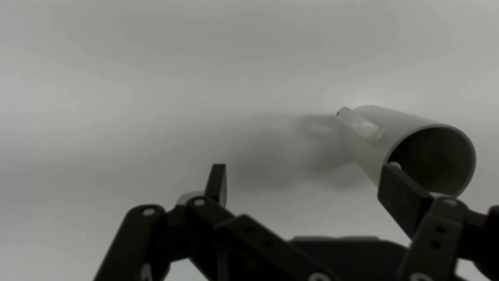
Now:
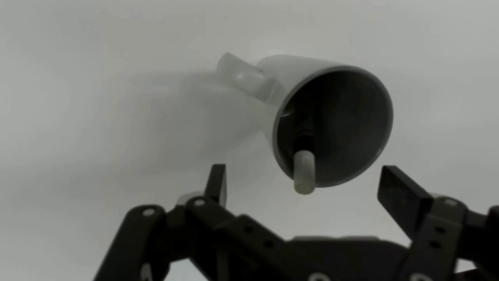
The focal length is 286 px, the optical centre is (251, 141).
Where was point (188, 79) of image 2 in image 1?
[299, 119]
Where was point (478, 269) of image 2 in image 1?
on the gripper
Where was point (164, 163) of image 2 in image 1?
[269, 183]
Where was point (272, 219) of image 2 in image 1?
hidden
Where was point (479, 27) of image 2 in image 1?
out of view
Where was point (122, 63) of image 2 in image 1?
[253, 106]
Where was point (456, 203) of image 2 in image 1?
on the gripper
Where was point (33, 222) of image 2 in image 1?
hidden
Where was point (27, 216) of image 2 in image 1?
hidden
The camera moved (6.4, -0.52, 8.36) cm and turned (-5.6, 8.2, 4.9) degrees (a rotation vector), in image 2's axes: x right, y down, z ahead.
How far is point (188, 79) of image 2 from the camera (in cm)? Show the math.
In image 1: (299, 119)
Lens distortion: small
Without the rotation = (299, 119) rotated by (5.6, -8.2, -4.9) degrees = (255, 89)
Disparity in x = 255 − 188 = 67 px
Pixels from centre = 255 − 251 = 4 px
Depth = (focal length × move right − pixels from centre × move ahead) / disparity = (286 × 6.4 − 4 × 8.36) / 67 = (1830.4 − 33.44) / 67 = 1796.96 / 67 = 26.8 cm
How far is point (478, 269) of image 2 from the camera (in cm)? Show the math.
In image 1: it moves with the camera, so can't triangulate
Depth ≈ 11.5 cm
